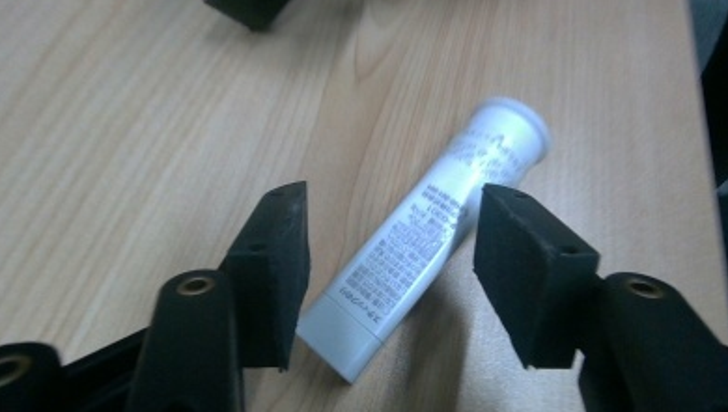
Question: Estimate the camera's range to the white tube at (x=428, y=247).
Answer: 11.4 centimeters

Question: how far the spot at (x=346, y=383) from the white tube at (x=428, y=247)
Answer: 4.3 centimeters

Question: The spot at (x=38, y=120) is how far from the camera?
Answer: 14.5 centimeters

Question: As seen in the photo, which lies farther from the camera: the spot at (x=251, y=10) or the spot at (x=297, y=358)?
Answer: the spot at (x=251, y=10)

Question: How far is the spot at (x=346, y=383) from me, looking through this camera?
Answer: 10.8 centimeters

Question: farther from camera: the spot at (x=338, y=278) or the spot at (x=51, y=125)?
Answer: the spot at (x=51, y=125)

